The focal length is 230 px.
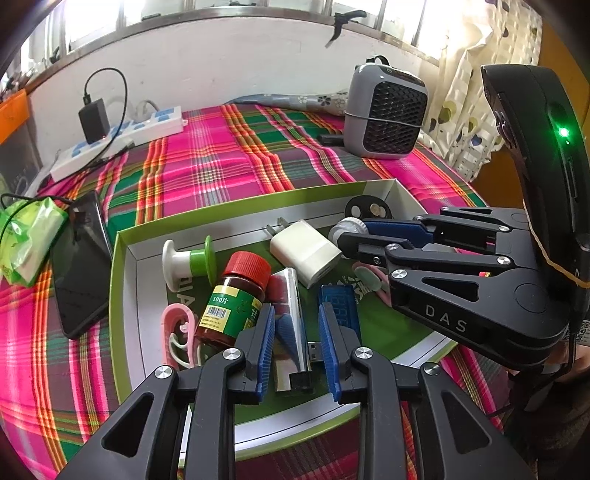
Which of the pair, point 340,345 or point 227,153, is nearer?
point 340,345

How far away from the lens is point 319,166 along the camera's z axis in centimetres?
25.1

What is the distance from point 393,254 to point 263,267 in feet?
0.240

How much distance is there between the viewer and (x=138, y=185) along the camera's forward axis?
197 millimetres

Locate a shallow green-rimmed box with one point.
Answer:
(122, 259)

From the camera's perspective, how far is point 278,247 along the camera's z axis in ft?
0.497

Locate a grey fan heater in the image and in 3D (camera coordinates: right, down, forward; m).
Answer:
[384, 110], at (0.109, -0.169, 0.221)

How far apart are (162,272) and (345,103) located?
1.314ft

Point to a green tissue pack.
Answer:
[25, 240]

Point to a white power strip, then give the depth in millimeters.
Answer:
(118, 141), 236 millimeters

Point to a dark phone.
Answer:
(79, 266)

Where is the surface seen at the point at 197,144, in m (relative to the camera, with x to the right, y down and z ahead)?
(-0.130, -0.144, 0.263)

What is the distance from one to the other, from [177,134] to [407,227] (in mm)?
335

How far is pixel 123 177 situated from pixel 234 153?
14.3cm

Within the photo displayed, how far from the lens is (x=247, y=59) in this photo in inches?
12.56

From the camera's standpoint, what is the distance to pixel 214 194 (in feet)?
0.664

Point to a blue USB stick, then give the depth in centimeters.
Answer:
(341,306), 13.4 centimeters

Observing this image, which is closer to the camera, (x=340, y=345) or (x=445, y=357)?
(x=340, y=345)

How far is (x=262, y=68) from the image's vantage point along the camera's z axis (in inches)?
13.59

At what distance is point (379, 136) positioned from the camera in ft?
0.810

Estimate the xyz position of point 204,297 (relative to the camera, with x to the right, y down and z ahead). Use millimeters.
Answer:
(-59, 31, 141)

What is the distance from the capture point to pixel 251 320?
11.3 cm
